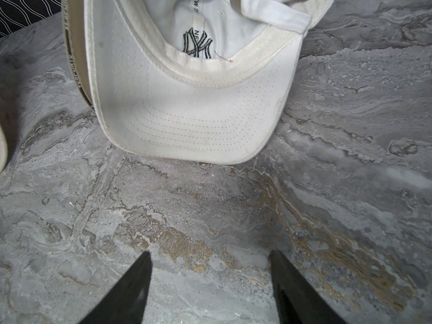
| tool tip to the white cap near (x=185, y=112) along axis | 13.4cm |
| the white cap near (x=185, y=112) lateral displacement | 3.1cm left |
